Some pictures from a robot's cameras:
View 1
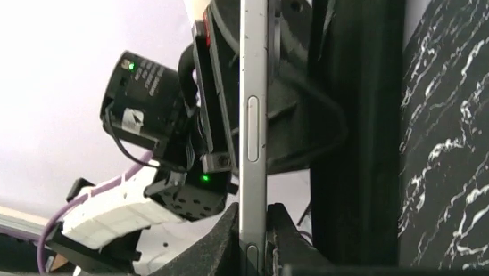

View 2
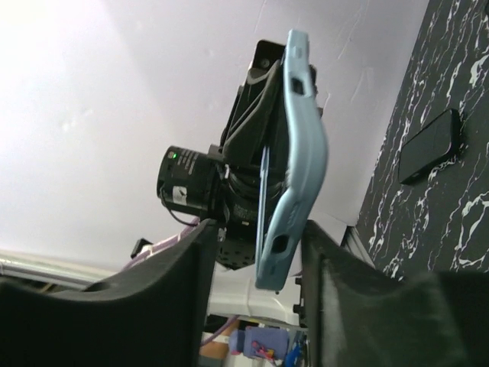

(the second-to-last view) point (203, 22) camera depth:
231 mm.
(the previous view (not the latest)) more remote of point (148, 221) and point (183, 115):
Point (148, 221).
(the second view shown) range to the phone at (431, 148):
473 mm.
